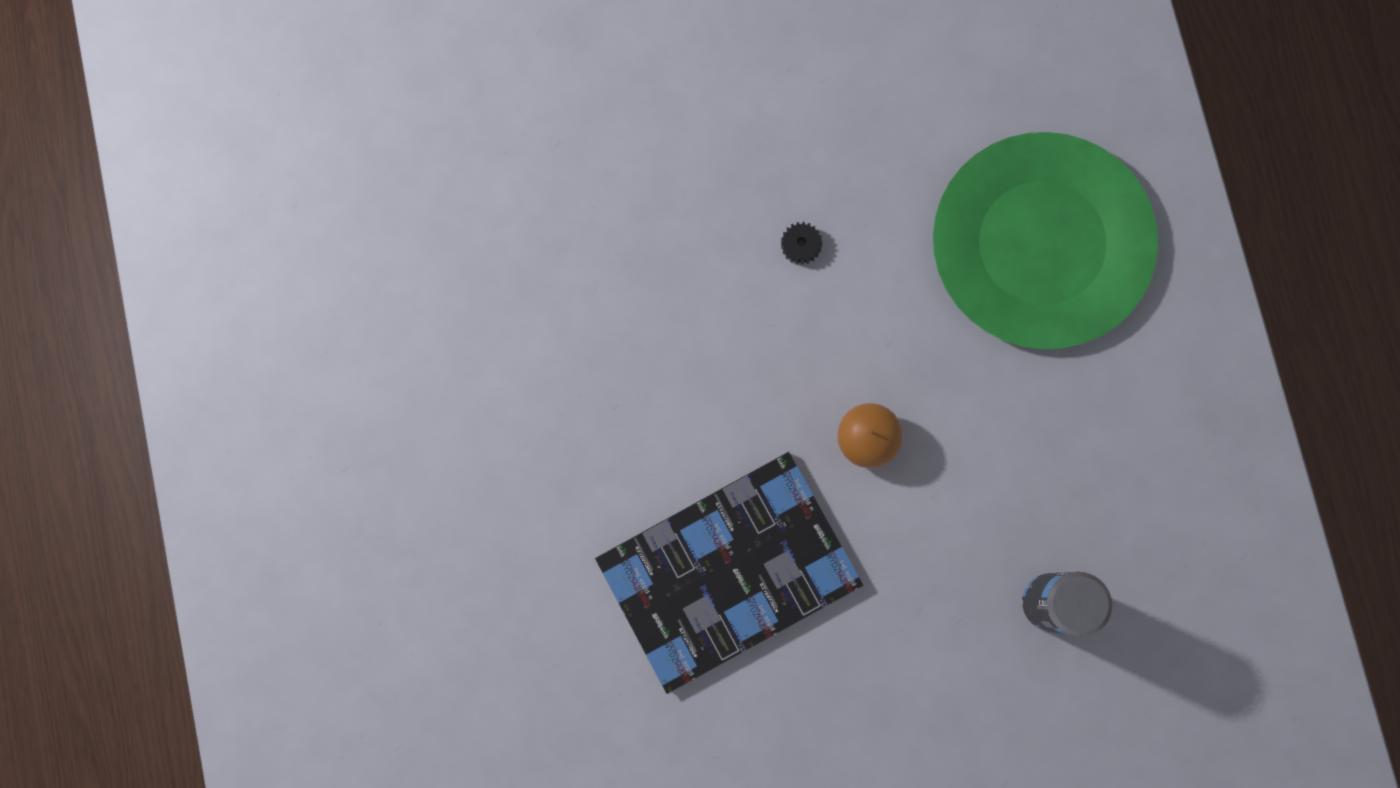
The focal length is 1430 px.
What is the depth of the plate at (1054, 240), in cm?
132.1
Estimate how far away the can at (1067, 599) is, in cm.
115.3
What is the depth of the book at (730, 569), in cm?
131.4
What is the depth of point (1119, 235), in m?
1.340
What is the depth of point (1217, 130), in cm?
213.6
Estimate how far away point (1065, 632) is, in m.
1.176
